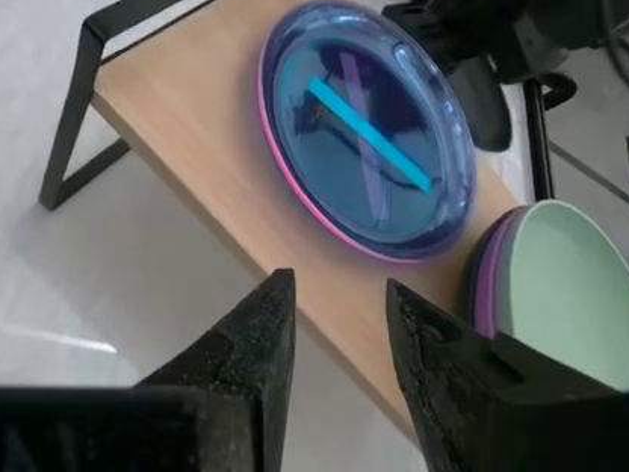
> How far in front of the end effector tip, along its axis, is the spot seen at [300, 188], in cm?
11.5 centimetres.
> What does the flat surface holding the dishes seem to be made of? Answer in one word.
Wood
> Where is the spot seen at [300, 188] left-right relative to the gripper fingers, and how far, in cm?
Left 0.5 centimetres.
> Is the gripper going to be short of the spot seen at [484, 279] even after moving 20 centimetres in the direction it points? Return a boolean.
False
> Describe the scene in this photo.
Two black gripper fingers reach toward a light wooden surface with a black metal frame, standing over a pale floor. On the surface are a shiny blue plate with a pink edge beneath it and a bright blue strip lying on it, and a nested stack of bowls with a pale green one on the inside. Another black mechanical device is visible near the top right.
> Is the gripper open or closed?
The gripper is open, with a gap between its two black fingers.
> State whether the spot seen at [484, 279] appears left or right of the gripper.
Right.
